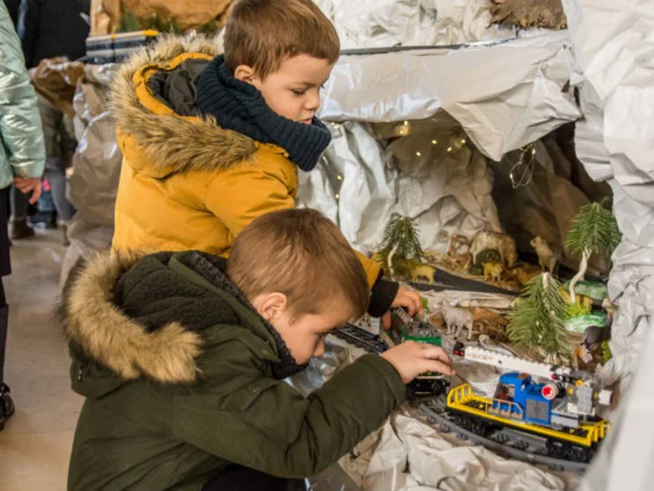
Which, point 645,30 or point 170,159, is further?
point 170,159

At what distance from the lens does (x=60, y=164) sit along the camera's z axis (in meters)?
4.57

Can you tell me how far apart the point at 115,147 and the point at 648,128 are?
7.03 feet

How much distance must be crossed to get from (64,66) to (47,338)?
1073 millimetres

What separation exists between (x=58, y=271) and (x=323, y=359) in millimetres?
2668

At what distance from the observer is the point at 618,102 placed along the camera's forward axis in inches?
52.3

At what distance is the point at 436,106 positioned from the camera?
189cm

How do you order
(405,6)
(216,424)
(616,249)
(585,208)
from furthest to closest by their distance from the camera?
1. (405,6)
2. (585,208)
3. (616,249)
4. (216,424)

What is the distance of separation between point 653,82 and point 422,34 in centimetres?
112

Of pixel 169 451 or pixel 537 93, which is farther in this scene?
pixel 537 93

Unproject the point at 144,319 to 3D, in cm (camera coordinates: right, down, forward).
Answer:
(-26, 11, 121)

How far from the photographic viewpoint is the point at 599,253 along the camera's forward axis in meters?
1.87

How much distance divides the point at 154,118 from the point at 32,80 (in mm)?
2104

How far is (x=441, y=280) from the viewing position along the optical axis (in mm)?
2264

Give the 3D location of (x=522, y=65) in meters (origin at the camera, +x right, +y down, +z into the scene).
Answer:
(0.39, -0.36, 1.70)

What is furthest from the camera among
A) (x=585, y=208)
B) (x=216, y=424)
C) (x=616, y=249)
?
(x=585, y=208)

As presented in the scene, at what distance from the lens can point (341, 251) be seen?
4.04 ft

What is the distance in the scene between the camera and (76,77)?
331 centimetres

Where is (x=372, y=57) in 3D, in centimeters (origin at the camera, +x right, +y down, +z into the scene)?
(12, -49, 222)

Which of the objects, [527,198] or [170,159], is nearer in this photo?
[170,159]

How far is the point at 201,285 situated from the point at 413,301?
1.87 feet

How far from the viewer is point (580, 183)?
7.99ft

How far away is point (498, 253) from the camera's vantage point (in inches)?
90.5
